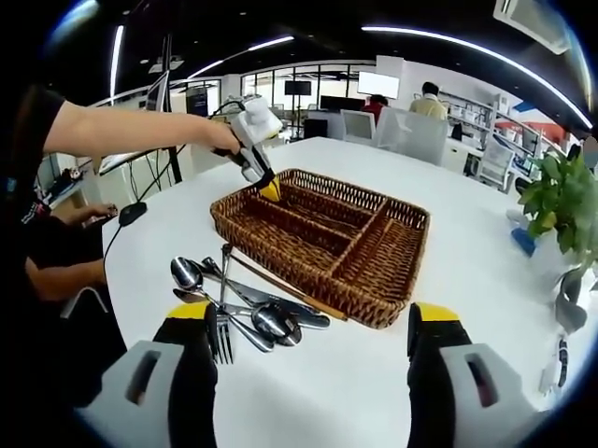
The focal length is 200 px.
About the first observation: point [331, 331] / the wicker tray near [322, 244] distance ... 140 millimetres
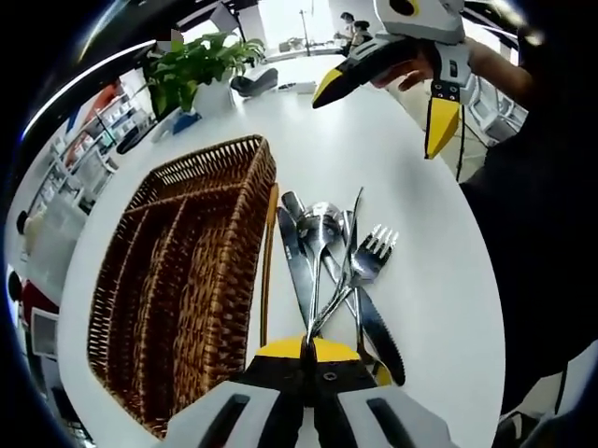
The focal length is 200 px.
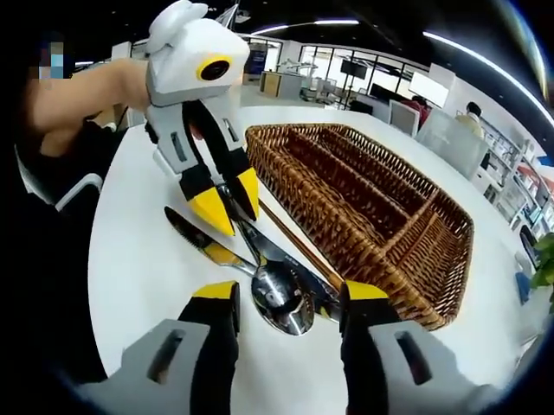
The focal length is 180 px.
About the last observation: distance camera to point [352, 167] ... 314 millimetres
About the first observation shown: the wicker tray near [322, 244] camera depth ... 309 millimetres
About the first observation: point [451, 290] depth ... 237 millimetres
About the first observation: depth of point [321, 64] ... 4172 millimetres
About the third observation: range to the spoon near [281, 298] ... 136 millimetres
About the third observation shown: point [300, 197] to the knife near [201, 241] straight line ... 110 millimetres
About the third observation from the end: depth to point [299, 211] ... 407 millimetres
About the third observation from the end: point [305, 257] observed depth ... 297 millimetres
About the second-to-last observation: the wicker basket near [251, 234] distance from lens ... 184 millimetres
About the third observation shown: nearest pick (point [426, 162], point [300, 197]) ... Point [300, 197]
